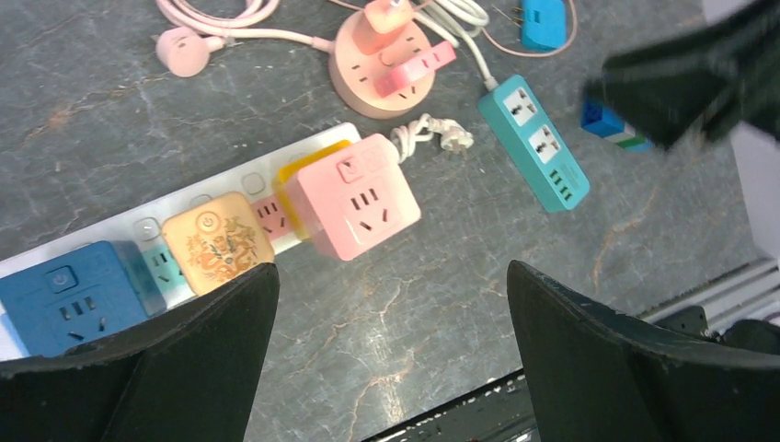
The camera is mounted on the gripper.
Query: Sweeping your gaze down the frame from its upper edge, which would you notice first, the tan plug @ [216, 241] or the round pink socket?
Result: the round pink socket
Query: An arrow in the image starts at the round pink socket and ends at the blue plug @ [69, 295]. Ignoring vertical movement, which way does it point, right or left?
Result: left
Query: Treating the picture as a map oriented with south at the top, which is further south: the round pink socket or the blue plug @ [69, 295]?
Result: the round pink socket
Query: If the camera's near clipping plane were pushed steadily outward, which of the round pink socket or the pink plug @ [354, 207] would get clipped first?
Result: the pink plug
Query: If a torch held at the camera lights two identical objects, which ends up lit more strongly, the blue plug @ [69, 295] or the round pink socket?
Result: the blue plug
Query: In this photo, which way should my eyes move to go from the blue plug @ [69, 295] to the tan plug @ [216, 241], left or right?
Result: right
